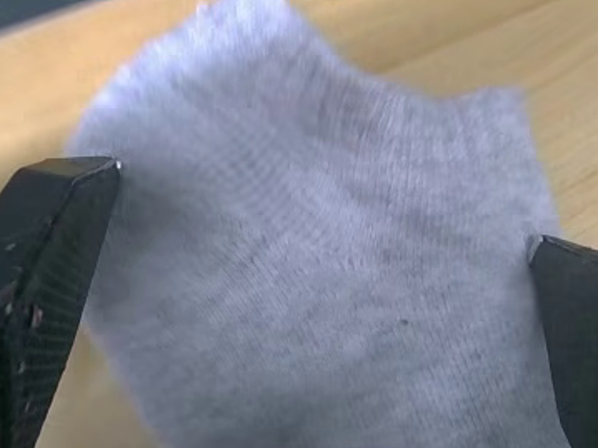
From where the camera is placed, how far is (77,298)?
0.084 m

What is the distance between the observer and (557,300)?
0.318ft

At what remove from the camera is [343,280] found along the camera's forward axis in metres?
0.106

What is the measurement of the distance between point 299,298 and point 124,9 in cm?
6.4

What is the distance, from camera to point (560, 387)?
9.6 cm

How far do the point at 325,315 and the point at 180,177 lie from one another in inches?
1.25

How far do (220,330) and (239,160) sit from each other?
0.027 metres

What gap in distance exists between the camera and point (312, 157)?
0.388ft

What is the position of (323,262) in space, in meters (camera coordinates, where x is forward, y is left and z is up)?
(0.107, -0.004, -0.006)

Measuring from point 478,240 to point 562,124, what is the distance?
0.044 meters

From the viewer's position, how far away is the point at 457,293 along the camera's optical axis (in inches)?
4.28

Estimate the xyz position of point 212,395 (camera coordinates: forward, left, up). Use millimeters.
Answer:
(103, 13, -26)

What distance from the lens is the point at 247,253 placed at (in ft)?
0.346

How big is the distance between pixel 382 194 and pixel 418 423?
0.037m

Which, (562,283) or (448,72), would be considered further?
(448,72)

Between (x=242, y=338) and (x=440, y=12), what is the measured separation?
85 millimetres

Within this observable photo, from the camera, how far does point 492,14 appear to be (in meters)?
0.146

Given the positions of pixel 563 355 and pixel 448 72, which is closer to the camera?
pixel 563 355

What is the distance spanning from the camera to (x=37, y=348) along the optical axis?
0.071 meters

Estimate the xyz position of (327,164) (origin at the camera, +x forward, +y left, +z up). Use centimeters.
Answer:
(11.8, -0.5, 1.1)
